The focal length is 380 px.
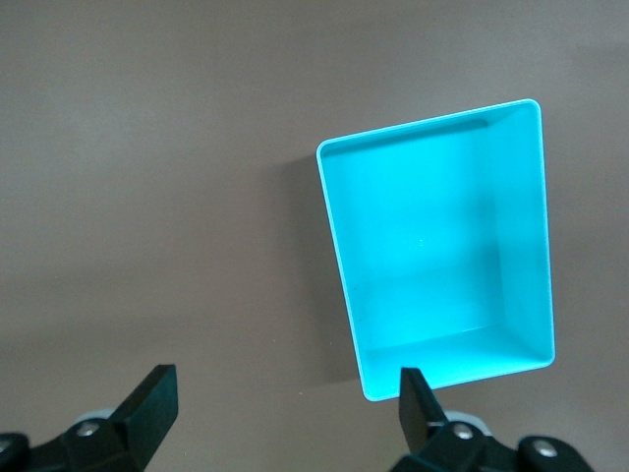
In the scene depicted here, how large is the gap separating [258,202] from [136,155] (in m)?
0.169

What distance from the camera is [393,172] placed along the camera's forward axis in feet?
1.656

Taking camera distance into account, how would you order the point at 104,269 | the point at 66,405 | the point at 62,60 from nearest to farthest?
the point at 62,60 → the point at 104,269 → the point at 66,405

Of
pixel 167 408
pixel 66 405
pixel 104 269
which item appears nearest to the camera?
pixel 167 408

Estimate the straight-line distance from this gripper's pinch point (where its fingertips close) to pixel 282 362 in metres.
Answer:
0.419

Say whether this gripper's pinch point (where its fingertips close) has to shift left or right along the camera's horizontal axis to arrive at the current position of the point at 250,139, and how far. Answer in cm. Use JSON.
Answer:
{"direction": "left", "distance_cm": 7.5}

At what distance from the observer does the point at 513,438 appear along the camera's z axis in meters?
0.604

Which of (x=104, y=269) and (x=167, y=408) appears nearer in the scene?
(x=167, y=408)

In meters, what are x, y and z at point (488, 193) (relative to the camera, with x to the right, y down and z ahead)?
(0.234, -0.060, 0.514)

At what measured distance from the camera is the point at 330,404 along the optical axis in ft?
1.904

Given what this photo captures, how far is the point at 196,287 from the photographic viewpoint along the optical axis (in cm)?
53.2

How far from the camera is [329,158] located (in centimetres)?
49.8

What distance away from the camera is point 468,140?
49.7cm

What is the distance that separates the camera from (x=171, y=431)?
0.584 m

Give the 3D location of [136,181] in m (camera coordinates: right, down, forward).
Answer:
(-0.238, -0.074, 0.498)

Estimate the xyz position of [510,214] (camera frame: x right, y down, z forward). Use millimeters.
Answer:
(249, -29, 486)

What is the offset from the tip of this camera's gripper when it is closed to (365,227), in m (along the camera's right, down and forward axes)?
(0.077, -0.073, 0.357)

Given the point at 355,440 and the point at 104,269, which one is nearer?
the point at 104,269

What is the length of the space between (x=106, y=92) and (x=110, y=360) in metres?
0.373

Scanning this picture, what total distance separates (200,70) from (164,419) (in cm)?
44.0

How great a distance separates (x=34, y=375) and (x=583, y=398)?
836 millimetres

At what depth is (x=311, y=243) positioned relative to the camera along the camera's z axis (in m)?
0.523

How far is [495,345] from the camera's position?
51.2 centimetres

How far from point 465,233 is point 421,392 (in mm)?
439

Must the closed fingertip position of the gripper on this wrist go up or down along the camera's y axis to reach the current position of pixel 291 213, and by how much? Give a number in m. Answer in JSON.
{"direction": "up", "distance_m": 0.092}

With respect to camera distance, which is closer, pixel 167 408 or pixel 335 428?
pixel 167 408

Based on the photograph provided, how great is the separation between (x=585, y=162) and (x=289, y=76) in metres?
0.412
